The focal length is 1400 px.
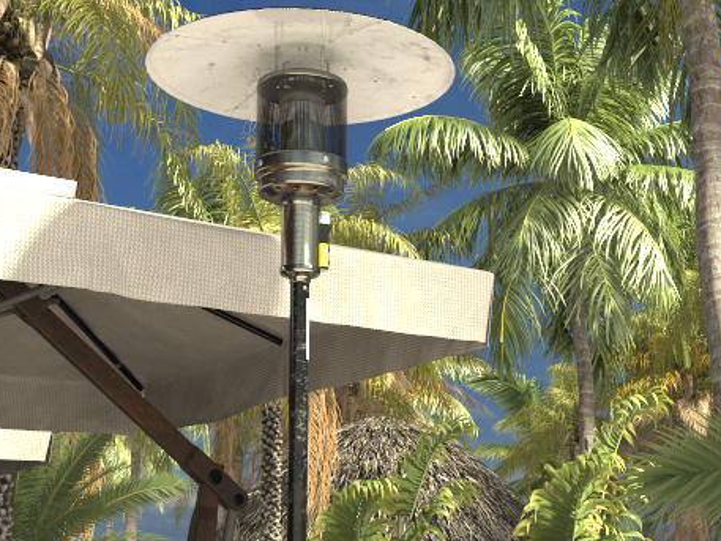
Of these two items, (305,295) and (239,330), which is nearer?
(305,295)

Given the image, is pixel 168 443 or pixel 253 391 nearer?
pixel 168 443

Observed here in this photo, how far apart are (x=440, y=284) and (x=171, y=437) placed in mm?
1243

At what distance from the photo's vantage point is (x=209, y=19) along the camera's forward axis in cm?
300

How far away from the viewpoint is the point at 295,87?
3127 mm

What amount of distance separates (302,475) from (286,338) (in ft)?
6.58

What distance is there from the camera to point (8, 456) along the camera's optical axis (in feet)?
21.7

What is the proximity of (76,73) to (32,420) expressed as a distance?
14.3 meters

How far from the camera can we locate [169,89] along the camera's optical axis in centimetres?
337

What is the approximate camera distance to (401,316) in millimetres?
3810

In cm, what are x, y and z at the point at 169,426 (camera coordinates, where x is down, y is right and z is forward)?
(51, -62, 468)

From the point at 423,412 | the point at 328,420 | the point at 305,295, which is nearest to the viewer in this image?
the point at 305,295

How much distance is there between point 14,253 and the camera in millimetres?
3263

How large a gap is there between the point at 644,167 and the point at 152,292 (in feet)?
85.1

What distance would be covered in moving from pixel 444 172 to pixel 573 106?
314 centimetres

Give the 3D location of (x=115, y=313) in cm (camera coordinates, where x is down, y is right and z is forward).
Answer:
(15, -88, 520)

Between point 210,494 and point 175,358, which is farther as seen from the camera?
point 175,358

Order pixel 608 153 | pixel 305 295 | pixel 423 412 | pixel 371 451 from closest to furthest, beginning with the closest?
pixel 305 295 → pixel 371 451 → pixel 608 153 → pixel 423 412

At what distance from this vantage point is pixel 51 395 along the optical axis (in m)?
5.76

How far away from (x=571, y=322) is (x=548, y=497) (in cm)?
2100

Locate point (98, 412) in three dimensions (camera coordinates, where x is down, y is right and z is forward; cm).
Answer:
(58, -106, 585)

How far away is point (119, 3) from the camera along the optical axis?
57.4 ft

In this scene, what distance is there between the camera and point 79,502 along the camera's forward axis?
18.0 metres
